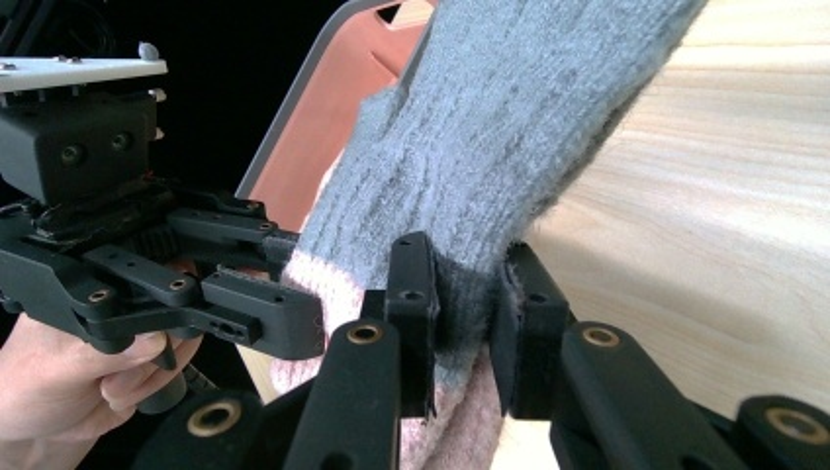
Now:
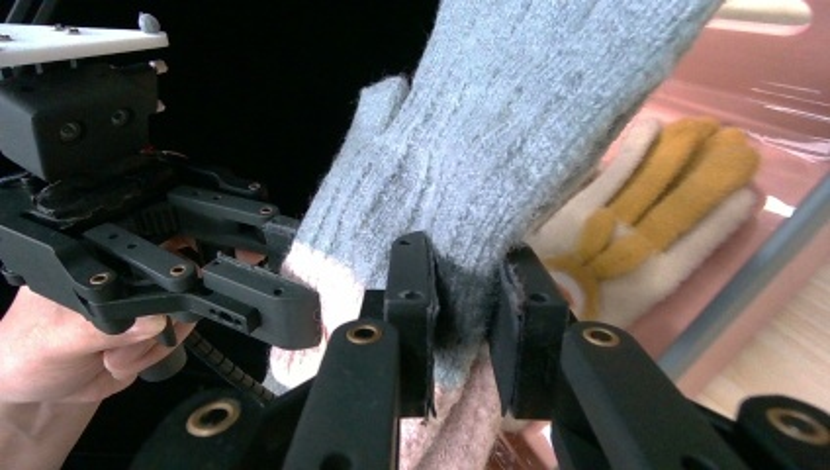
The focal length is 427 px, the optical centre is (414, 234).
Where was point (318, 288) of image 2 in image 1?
moved
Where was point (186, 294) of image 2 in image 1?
moved
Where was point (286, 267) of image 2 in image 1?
moved
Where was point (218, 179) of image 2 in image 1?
moved
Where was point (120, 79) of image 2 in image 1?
moved
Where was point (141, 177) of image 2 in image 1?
moved
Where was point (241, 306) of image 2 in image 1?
moved
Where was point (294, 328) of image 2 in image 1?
moved
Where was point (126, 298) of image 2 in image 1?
moved
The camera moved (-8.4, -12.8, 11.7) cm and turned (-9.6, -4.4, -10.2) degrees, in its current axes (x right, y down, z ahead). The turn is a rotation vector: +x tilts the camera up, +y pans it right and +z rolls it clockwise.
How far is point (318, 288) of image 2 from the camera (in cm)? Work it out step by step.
Match in image 1: it moved, so can't triangulate
Depth by eye ≈ 14.2 cm
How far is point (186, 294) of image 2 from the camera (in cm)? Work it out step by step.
Match in image 1: it moved, so can't triangulate
Depth by eye ≈ 14.1 cm
